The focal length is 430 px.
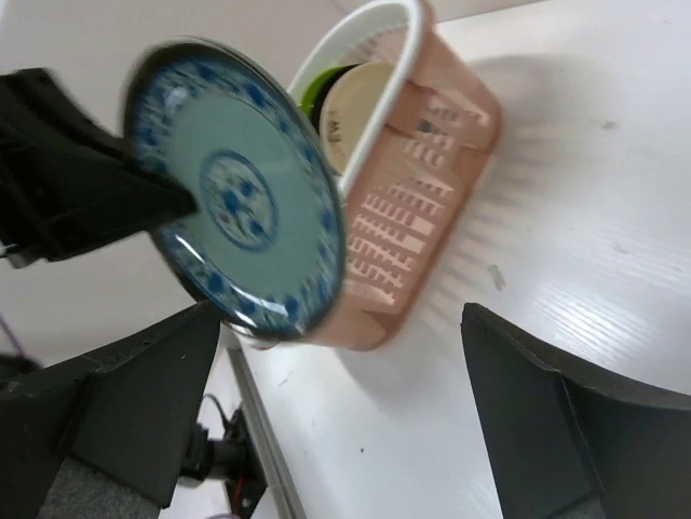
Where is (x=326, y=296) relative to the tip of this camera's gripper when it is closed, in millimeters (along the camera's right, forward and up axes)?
(-7, 42, 1)

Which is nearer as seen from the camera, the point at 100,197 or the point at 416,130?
the point at 100,197

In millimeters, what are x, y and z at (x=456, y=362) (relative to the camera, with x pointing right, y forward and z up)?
(102, 425, -107)

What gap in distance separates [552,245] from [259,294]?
276 millimetres

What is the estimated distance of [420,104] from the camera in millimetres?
385

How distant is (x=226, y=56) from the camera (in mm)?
168

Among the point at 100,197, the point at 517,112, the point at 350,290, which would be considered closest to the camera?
the point at 100,197

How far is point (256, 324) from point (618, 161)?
32.5cm

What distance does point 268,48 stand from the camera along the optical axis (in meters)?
0.78

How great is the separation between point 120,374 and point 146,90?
16.3cm

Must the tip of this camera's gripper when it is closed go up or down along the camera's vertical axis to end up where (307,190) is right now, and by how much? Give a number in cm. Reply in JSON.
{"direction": "up", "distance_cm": 4.7}

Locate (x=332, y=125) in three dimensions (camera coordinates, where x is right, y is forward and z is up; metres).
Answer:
(-0.027, 0.504, 0.155)

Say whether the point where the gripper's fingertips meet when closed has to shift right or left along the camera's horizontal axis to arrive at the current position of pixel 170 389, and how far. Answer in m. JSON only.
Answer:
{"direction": "left", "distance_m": 0.043}

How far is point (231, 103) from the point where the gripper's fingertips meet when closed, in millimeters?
107

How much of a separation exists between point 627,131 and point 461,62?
17.1cm

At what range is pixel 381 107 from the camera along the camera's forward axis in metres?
0.37

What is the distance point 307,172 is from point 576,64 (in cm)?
38.1

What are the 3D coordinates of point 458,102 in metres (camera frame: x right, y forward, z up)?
(0.103, 0.421, 0.154)

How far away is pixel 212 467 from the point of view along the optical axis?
661 mm

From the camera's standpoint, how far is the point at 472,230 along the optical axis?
1.531 feet

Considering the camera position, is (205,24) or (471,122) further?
(205,24)

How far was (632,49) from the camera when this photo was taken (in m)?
0.38

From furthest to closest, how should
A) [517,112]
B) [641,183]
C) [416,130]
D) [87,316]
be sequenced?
[87,316]
[517,112]
[416,130]
[641,183]

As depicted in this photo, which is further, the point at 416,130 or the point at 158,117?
the point at 416,130

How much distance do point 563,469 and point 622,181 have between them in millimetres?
343

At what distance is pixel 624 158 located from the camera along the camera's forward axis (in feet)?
1.15

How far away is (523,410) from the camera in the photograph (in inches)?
3.70
